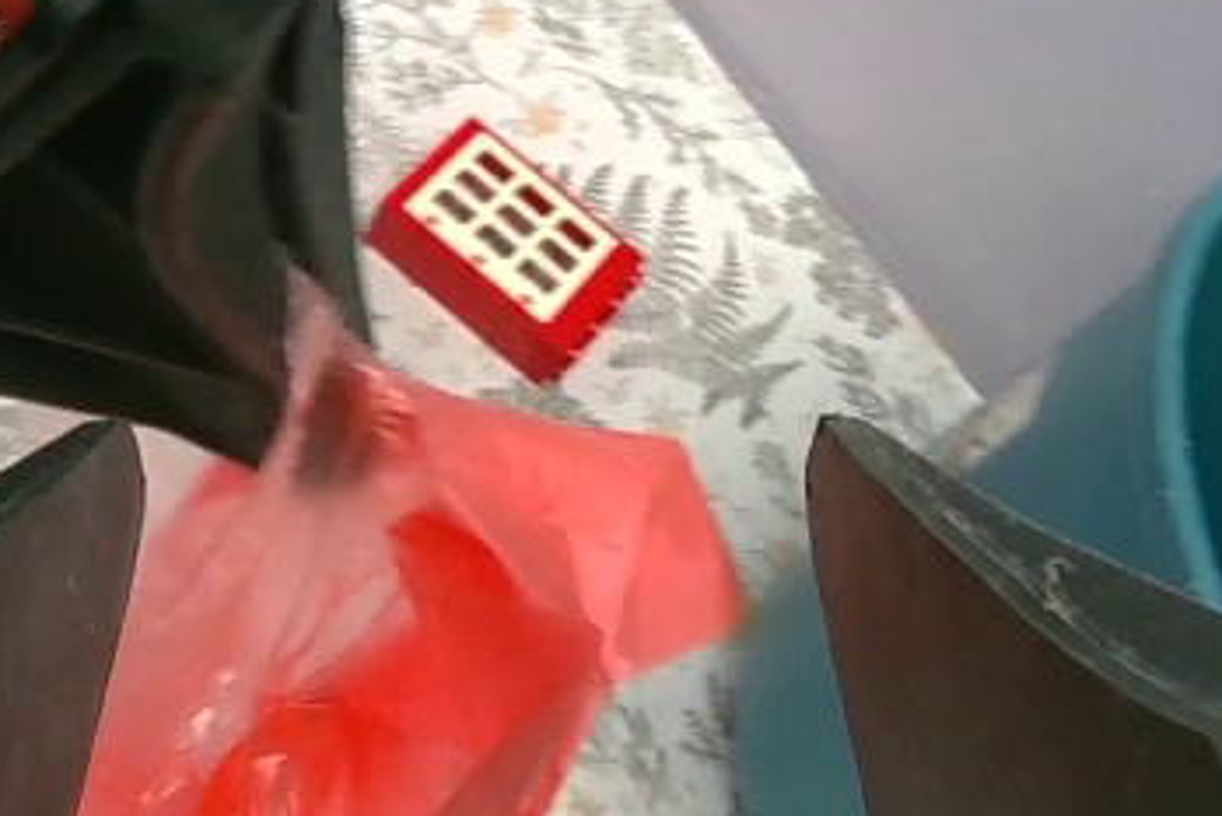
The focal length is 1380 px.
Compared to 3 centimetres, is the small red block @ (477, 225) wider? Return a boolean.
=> true
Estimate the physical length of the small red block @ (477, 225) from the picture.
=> 9.7 centimetres
